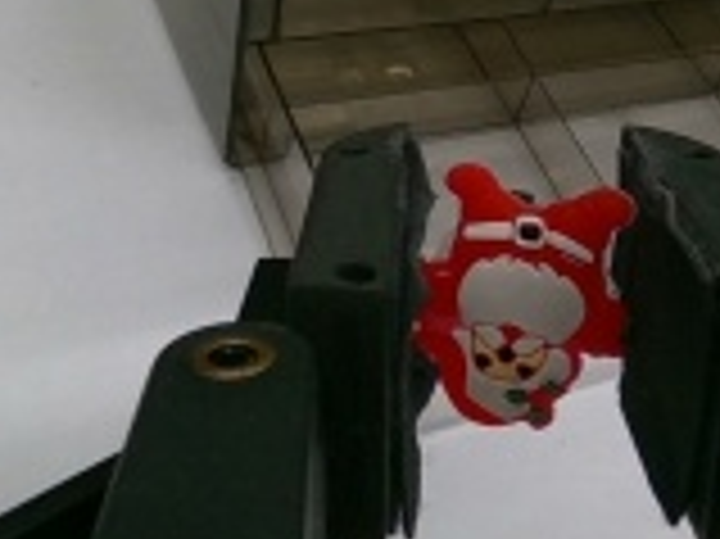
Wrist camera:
<question>Let me know the depth of the spot at pixel <314, 129>.
[A] 12.2 centimeters
[B] 5.8 centimeters
[C] 25.3 centimeters
[D] 2.8 centimeters</question>
<answer>[C]</answer>
<question>What's the depth of the spot at pixel <378, 292> in this frame?
[A] 15.1 centimeters
[B] 7.9 centimeters</question>
<answer>[B]</answer>
<question>How far away from the viewer does the spot at pixel <233, 61> sit?
[A] 41.6 centimeters
[B] 11.4 centimeters
[C] 6.0 centimeters
[D] 21.8 centimeters</question>
<answer>[D]</answer>
<question>How distant is the spot at pixel <233, 61> from the spot at pixel <314, 129>?
[A] 4.0 centimeters
[B] 2.0 centimeters</question>
<answer>[A]</answer>
<question>Is the spot at pixel <690, 79> less than 49 centimeters from the camera?
[A] No
[B] Yes</question>
<answer>[B]</answer>
